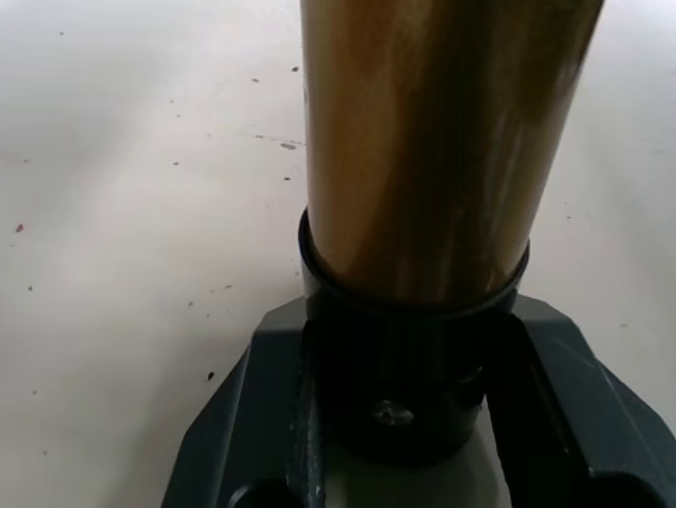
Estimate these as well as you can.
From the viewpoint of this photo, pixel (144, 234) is 0.13 metres away.
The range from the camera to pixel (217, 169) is 0.15 metres.
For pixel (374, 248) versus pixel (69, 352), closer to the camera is pixel (374, 248).
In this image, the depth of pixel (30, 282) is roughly 0.12 metres.
